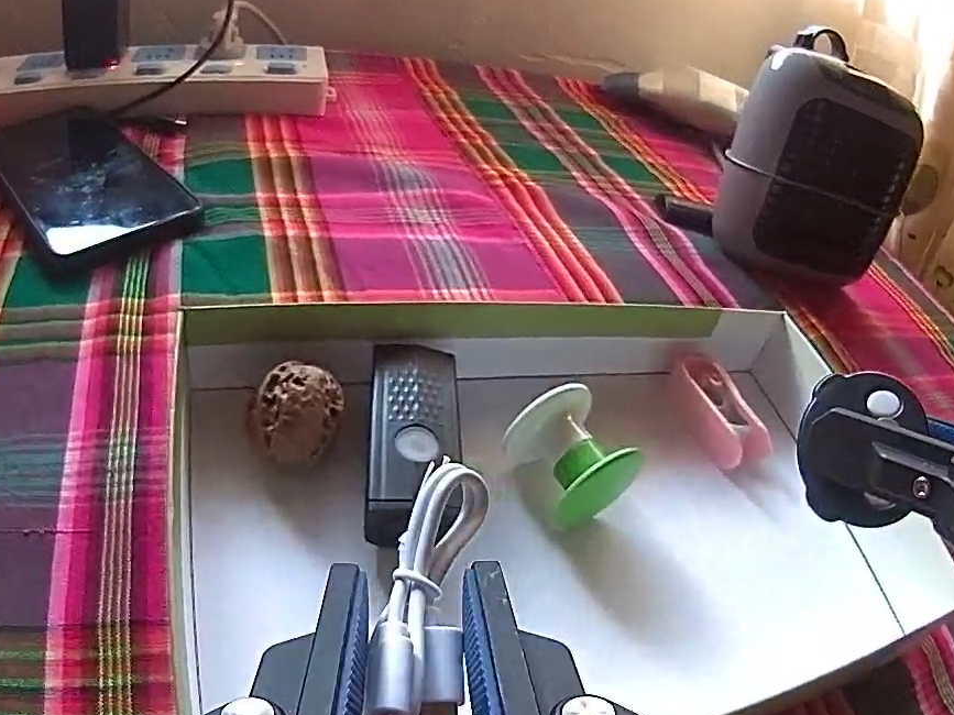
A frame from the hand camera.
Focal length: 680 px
Imagine looking back at the camera from the far side of the scene. Would the brown nut at (295, 413) be on your left or right compared to the pink clip at (722, 413)?
Right.
Should a person facing the camera turn left to look at the brown nut at (295, 413)?
No.
If this photo were mirrored left-to-right, would the black stick at (410, 435) then appear to the left of the green-and-white spool at (570, 459)?
No.
One statement says the tray at (744, 325) is right of the image centre; another says it is left. Which should be rejected, the second or the first?
The second.
A bar sliding in from the left side of the image would reach which one last, the pink clip at (722, 413) or the black stick at (410, 435)?
The pink clip.
In a horizontally flipped print of this photo, which half, left or right, should you tell a friend to check for the part of the tray at (744, 325)?
Left.
